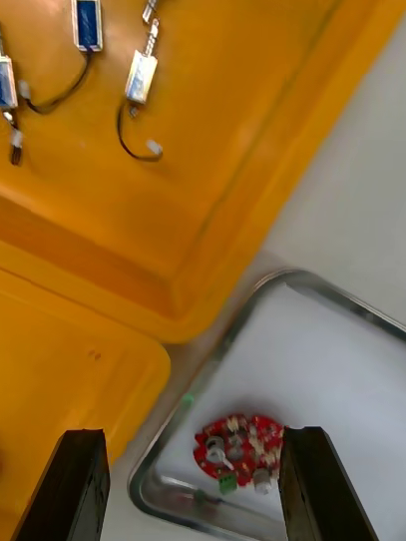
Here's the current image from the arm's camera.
closer: the spot at 245,428 or the spot at 142,302 ... the spot at 142,302
the spot at 195,430 distance to camera ... 14.2 inches
the spot at 372,130 depth from viewpoint ... 11.8 inches
range to the spot at 336,103 ... 9.0 inches
estimated 3D distance, the spot at 372,130 to the spot at 333,322 ... 6.4 inches
camera depth of the spot at 333,322 ... 13.7 inches
